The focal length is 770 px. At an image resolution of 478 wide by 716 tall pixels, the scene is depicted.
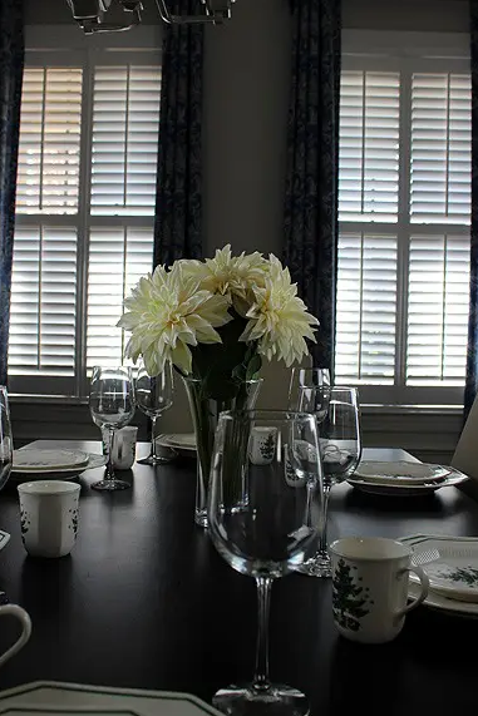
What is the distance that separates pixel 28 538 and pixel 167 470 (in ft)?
2.41

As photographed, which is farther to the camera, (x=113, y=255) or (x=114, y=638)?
(x=113, y=255)

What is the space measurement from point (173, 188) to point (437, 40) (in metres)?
1.47

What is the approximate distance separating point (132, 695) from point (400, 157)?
3566 mm

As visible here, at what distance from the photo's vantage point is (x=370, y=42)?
12.2 ft

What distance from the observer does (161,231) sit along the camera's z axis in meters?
3.59

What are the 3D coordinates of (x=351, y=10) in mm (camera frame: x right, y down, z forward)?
(541, -1667, 3694)

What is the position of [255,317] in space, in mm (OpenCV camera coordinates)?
(22, -55, 1059)

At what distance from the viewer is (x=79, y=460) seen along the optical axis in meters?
1.67

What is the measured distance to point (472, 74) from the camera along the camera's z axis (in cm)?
364

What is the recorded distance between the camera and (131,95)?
3730 millimetres

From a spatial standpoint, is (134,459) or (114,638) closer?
(114,638)

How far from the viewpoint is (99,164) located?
378cm

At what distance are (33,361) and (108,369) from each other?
2.38m

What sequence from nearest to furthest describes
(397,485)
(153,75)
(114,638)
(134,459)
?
(114,638) < (397,485) < (134,459) < (153,75)

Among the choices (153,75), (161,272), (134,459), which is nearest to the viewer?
(161,272)

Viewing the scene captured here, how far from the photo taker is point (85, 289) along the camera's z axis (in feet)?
12.4

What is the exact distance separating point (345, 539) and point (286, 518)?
0.86 ft

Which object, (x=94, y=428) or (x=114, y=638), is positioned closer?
(x=114, y=638)

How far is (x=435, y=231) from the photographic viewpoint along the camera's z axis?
380 centimetres

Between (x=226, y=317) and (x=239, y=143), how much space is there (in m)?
2.84

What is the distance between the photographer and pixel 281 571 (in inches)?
23.2

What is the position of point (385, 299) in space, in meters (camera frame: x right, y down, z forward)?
(0.72, -0.29, 3.77)
